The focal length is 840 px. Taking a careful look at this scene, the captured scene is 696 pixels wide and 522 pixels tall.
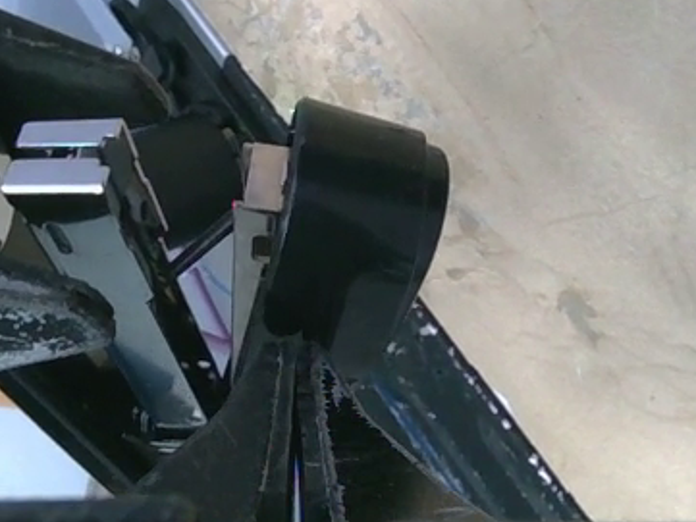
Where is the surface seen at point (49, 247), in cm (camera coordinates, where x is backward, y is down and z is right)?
(-13.2, -0.2, -4.8)

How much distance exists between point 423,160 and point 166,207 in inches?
1.62

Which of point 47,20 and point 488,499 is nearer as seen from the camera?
point 488,499

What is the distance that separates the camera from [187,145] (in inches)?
5.40

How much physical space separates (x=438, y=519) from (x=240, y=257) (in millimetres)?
74

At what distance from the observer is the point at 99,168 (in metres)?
0.13

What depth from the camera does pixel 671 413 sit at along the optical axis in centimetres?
28.9

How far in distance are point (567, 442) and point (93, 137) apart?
0.847 ft

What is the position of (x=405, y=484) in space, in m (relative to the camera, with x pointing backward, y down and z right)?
(-0.084, 0.022, 0.006)

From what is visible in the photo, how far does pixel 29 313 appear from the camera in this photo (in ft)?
0.40

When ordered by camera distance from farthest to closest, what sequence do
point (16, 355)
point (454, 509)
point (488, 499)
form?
point (488, 499) > point (16, 355) > point (454, 509)

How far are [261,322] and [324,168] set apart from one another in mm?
30

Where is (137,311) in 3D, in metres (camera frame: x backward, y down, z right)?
(-0.139, 0.008, -0.036)

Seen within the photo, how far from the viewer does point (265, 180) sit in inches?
5.38

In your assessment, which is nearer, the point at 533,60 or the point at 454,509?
the point at 454,509

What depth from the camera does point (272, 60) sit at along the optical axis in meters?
0.39

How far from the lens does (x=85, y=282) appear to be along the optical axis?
13.6 cm

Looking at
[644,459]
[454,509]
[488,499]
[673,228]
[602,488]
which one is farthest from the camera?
[488,499]

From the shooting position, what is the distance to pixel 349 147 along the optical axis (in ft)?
0.40

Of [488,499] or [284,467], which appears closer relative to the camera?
[284,467]

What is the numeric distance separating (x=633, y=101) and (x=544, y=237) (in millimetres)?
65

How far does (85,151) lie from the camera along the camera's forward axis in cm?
12.8
